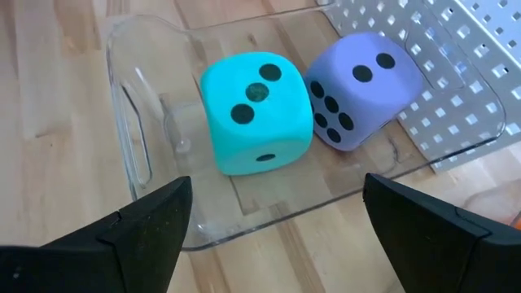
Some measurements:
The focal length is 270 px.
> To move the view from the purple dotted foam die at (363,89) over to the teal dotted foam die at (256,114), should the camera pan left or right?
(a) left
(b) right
a
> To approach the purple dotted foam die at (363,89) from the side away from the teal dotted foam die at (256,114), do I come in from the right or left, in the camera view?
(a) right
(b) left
a
